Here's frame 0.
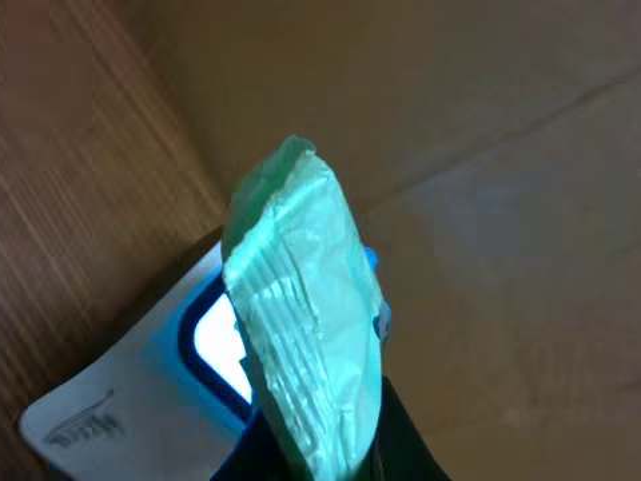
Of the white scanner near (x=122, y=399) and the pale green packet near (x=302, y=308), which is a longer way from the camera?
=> white scanner
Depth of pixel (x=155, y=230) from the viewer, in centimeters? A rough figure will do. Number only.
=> 24
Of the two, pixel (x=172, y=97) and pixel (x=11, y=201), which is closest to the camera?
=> pixel (x=11, y=201)
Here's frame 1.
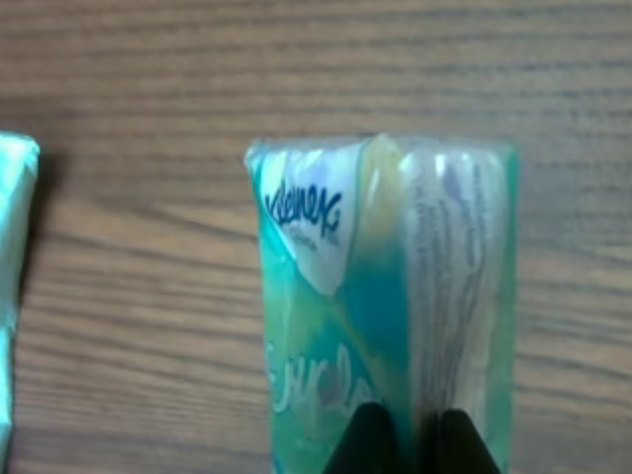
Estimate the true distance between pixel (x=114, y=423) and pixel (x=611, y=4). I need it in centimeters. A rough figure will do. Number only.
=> 21
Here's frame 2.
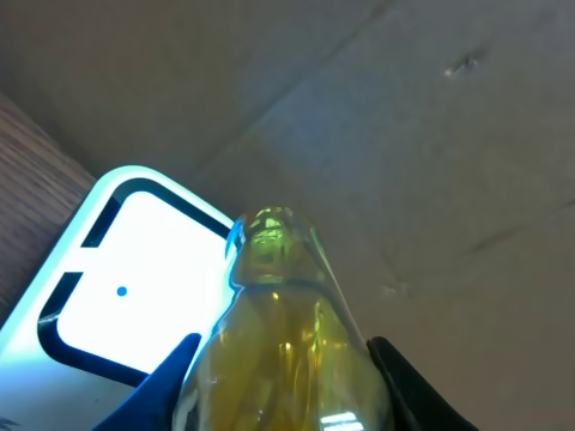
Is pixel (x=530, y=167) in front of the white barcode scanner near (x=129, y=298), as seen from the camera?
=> no
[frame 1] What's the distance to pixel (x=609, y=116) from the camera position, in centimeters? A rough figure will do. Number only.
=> 19
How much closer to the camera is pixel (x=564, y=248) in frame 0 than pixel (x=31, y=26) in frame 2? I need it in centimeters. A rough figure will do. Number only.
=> 3
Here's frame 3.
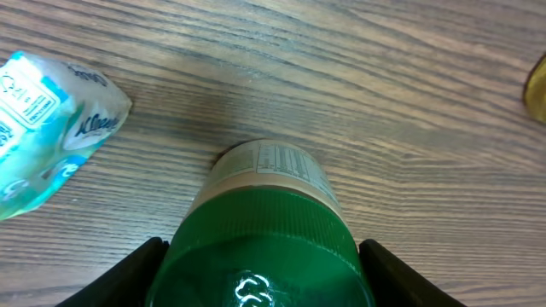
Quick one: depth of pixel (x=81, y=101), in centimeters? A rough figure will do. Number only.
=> 9
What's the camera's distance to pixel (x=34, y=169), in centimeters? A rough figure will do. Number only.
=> 10
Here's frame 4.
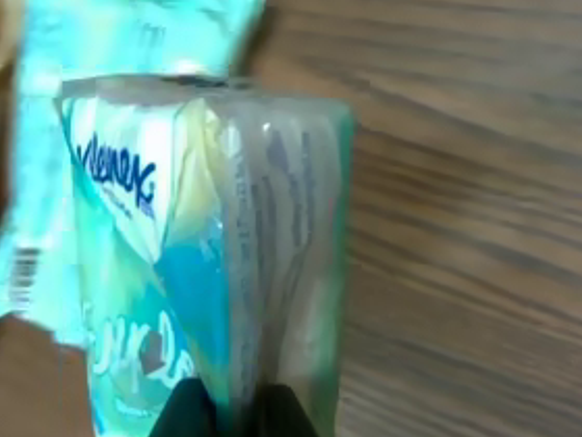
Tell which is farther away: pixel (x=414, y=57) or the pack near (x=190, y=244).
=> pixel (x=414, y=57)
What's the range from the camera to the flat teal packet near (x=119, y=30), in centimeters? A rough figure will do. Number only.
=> 19
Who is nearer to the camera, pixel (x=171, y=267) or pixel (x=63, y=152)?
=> pixel (x=171, y=267)
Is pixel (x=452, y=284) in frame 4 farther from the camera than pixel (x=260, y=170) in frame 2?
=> no
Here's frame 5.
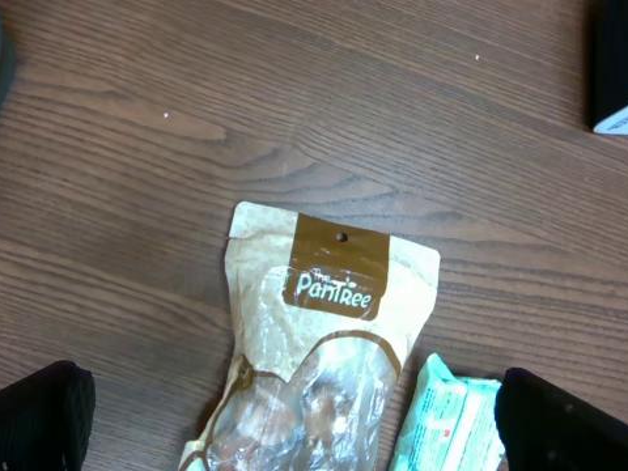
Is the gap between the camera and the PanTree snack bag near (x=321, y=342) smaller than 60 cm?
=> yes
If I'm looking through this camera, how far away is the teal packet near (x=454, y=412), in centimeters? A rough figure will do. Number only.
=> 29
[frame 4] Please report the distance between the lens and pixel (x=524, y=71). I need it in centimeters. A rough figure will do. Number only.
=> 19
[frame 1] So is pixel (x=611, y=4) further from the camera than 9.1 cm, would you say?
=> yes
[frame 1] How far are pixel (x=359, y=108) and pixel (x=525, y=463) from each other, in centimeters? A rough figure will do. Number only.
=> 12
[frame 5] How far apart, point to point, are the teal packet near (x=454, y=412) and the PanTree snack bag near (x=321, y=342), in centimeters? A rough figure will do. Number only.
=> 10
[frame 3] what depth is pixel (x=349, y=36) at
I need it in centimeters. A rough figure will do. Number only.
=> 15
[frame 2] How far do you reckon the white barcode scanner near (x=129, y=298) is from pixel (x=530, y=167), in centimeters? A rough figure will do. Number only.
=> 21
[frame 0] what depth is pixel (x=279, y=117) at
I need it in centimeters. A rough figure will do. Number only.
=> 27
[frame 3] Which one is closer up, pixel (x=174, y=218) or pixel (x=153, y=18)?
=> pixel (x=153, y=18)
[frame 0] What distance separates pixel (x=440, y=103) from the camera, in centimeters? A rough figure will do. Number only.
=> 22
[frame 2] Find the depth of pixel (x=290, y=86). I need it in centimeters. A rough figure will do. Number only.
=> 22
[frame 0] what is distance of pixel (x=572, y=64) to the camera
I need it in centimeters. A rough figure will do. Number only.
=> 19
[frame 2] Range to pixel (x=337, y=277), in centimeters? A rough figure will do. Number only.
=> 27
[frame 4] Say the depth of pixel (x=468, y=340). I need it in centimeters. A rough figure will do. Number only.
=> 20
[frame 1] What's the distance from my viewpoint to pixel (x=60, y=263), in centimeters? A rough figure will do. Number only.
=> 22
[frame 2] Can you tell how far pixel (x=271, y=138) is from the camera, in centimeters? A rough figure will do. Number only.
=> 24
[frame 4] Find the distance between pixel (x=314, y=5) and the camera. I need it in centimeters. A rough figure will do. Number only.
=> 21
